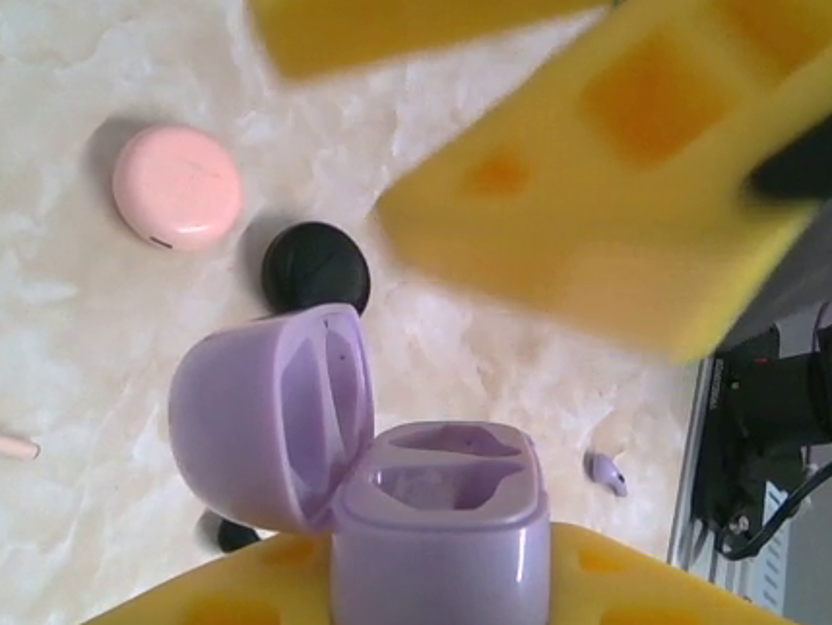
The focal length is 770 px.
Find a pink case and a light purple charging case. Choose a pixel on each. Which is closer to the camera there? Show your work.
Pink case: pixel (177, 179), depth ≈ 28.6 cm
Light purple charging case: pixel (448, 542), depth ≈ 6.1 cm
Compare the depths: 6.1 < 28.6
Closer: light purple charging case
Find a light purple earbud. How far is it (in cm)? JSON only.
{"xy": [600, 466], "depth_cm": 43.0}
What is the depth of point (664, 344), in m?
0.077
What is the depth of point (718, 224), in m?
0.062
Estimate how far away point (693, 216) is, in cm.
6.3
